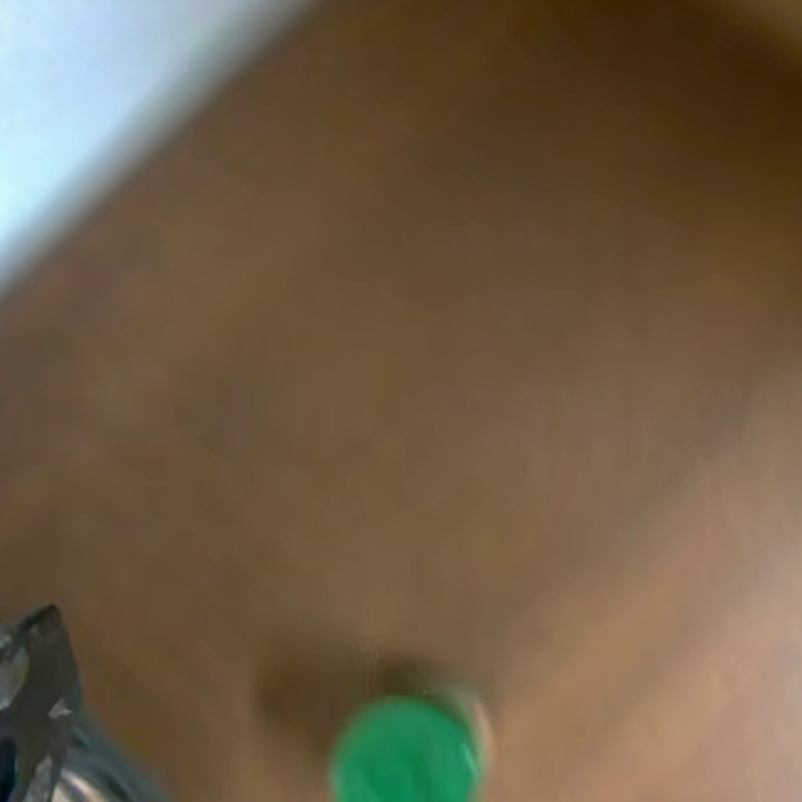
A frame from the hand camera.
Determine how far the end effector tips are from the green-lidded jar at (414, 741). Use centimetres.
Around 32.1 cm.
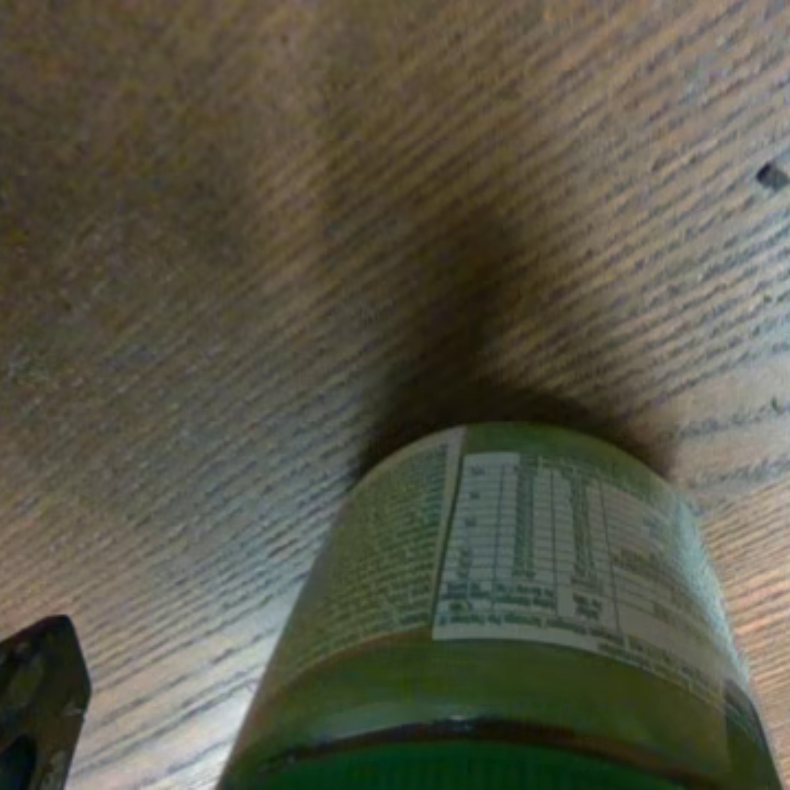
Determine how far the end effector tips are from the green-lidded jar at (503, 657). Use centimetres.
Around 2.5 cm.
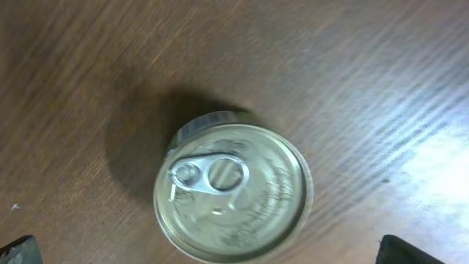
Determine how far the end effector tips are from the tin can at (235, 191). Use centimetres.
Around 6.2 cm.
